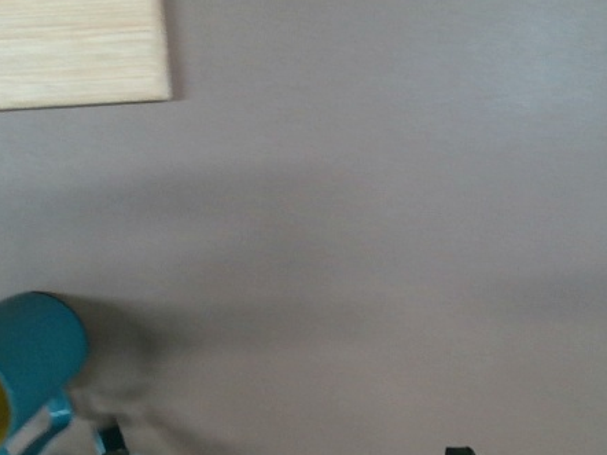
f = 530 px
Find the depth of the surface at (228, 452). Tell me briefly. That's 40.6 cm.
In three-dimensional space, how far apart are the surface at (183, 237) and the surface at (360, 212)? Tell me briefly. Roughly 12.5 cm.
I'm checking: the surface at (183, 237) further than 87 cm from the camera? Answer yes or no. no
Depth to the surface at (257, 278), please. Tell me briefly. Depth: 37.7 cm.
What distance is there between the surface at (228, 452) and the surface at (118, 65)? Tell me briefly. Best guess: 28.9 cm.
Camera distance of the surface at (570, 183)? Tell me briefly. Looks like 34.6 cm.
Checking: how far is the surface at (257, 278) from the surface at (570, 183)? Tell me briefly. About 22.1 cm.
